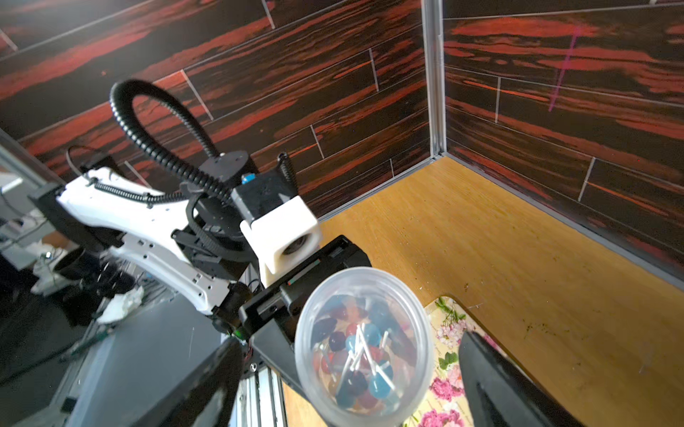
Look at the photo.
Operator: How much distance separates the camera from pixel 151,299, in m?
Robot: 0.774 m from the camera.
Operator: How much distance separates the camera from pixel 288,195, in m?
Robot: 0.135 m from the camera.
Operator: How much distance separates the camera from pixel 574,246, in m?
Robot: 0.497 m from the camera.
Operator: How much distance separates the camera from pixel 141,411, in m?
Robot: 0.525 m from the camera.
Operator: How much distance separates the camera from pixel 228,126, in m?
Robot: 0.625 m from the camera.
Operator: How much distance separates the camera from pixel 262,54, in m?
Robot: 0.575 m from the camera.
